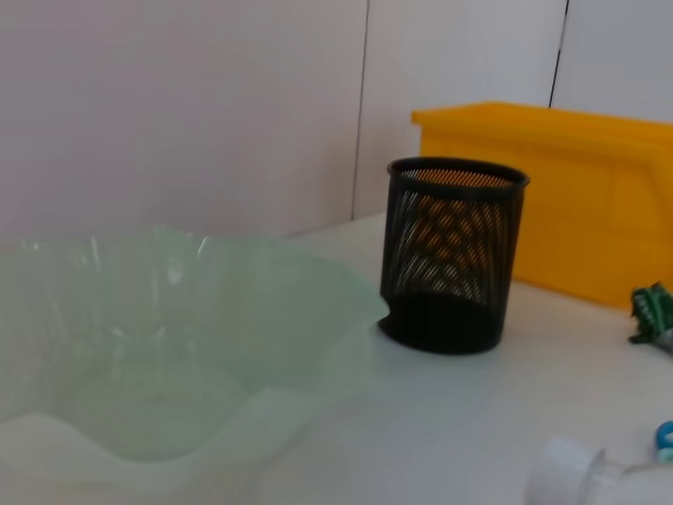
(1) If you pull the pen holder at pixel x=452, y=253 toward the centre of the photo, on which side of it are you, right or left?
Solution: Left.
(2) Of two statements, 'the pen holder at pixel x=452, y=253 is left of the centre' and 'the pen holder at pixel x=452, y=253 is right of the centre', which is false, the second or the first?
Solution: The first.
